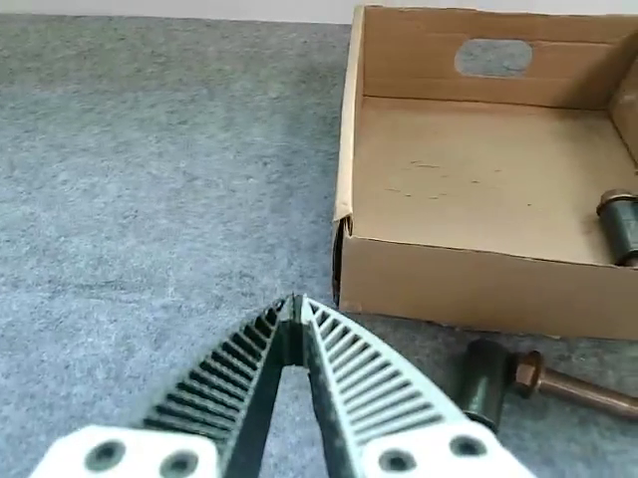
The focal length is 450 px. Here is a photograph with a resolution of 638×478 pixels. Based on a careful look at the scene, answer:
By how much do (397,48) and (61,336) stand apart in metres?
0.244

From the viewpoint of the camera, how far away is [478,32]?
0.277 meters

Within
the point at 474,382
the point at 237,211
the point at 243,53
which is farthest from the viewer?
the point at 243,53

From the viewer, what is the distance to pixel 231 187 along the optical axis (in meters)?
0.251

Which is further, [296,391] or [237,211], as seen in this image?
[237,211]

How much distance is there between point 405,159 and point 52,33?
28.1 cm

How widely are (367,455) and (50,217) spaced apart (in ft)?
0.706

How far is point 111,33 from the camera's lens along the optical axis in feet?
1.126

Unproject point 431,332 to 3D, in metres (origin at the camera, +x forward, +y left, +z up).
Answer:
(0.200, -0.053, -0.043)

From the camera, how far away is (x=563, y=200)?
251 mm

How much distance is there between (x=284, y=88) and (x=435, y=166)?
11.8cm

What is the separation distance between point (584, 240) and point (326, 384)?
0.199m

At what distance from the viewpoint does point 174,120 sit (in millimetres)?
284

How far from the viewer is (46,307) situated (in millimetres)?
203

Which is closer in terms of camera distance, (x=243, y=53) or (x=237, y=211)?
(x=237, y=211)

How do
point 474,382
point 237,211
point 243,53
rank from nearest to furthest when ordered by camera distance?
point 474,382 → point 237,211 → point 243,53

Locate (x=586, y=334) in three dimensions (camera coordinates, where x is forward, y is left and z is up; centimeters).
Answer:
(19.4, -11.7, -4.3)

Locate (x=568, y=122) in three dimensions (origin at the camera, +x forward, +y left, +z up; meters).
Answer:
(0.293, -0.166, 0.072)

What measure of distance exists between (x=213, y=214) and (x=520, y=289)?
15.0 centimetres

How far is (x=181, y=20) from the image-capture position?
1.191 ft

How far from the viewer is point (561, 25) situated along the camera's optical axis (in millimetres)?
266

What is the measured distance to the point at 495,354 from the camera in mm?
182

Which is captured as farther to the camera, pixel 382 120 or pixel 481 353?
pixel 382 120
